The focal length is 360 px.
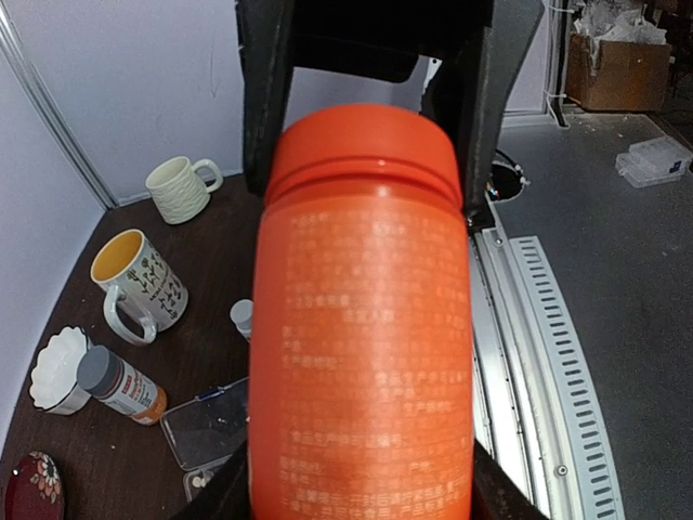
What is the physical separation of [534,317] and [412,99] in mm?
456

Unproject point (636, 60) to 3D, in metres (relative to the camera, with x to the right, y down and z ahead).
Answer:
(0.547, -0.412, 0.486)

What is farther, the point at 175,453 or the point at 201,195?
the point at 201,195

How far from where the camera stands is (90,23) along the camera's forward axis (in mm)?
448

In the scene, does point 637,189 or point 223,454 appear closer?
point 223,454

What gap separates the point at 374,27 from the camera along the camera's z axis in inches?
4.67

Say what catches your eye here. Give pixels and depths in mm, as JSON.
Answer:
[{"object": "grey-capped bottle", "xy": [120, 385], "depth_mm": 303}, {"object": "pill box", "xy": [206, 425], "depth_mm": 351}, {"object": "yellow-lined mug", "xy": [136, 282], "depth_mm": 376}]

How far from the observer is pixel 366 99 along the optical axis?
2.020 ft

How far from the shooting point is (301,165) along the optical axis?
7.4 centimetres

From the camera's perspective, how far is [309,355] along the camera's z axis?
0.204 ft

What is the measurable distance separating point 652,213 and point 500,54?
1.644ft

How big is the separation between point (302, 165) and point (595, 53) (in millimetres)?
724

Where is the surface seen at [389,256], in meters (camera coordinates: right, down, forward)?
(0.006, -0.003, 0.066)

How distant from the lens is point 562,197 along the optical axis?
0.46 meters

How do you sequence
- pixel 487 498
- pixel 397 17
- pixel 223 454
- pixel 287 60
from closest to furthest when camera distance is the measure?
pixel 487 498 → pixel 287 60 → pixel 397 17 → pixel 223 454

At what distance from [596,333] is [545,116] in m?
0.47

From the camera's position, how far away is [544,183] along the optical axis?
1.590 feet

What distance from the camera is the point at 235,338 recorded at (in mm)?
419
